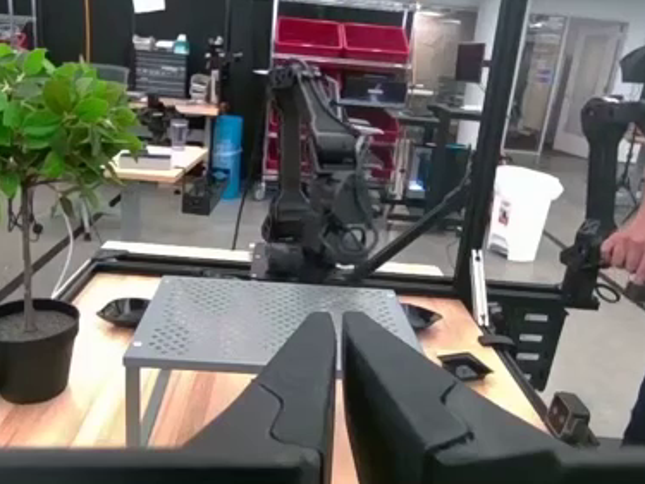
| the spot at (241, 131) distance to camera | 437.7 centimeters |
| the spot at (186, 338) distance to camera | 59.2 centimeters |
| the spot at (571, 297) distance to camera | 116.9 centimeters |
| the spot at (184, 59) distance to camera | 444.9 centimeters |
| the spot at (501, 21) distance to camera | 99.5 centimeters |
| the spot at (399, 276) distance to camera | 115.6 centimeters |
